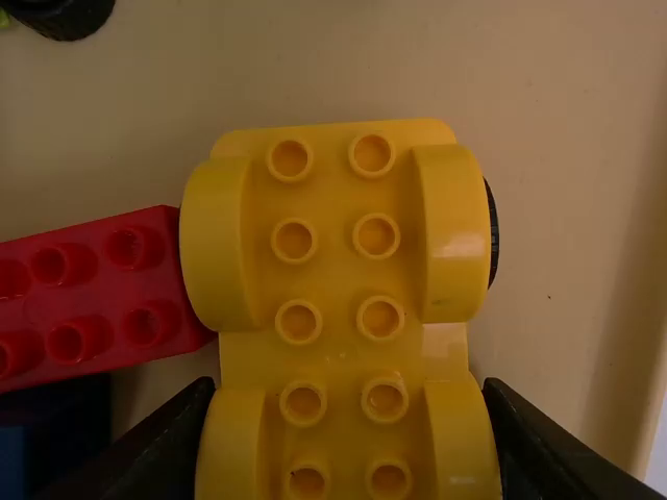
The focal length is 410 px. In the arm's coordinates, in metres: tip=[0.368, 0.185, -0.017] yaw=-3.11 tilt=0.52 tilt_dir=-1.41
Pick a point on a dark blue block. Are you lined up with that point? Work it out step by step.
Dark blue block: pixel (57, 439)
Going straight down, the gripper lands at: (344, 401)
Gap right in the picture ≈ -0.057 m
Gap up in the picture ≈ -0.004 m
Picture right, in the arm's axes = (cos(yaw), sin(yaw)) = (cos(-3.11), sin(-3.11)) = (-1.000, -0.032)
Picture up, in the arm's axes = (-sin(yaw), cos(yaw)) = (0.032, -1.000)
Move = gap right × picture right + gap up × picture up = -0.057 × (-1.000, -0.032) + (-0.004) × (0.032, -1.000) = (0.057, 0.006) m
Target = tip + move = (0.368, 0.185) + (0.057, 0.006) = (0.425, 0.191) m
Length of the move = √(0.057² + 0.006²) = 0.057 m
Lined up (within 0.02 m)? 0.057 ≥ 0.02, so no
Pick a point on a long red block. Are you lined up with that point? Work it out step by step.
Long red block: pixel (95, 293)
Going straight down, the gripper lands at: (344, 401)
Gap right in the picture ≈ -0.050 m
Gap up in the picture ≈ 0.026 m
Picture right, in the arm's axes = (cos(yaw), sin(yaw)) = (cos(-3.11), sin(-3.11)) = (-1.000, -0.032)
Picture up, in the arm's axes = (-sin(yaw), cos(yaw)) = (0.032, -1.000)
Move = gap right × picture right + gap up × picture up = -0.050 × (-1.000, -0.032) + 0.026 × (0.032, -1.000) = (0.051, -0.024) m
Target = tip + move = (0.368, 0.185) + (0.051, -0.024) = (0.419, 0.161) m
Length of the move = √(0.051² + (-0.024)²) = 0.056 m
Lined up (within 0.02 m)? 0.056 ≥ 0.02, so no
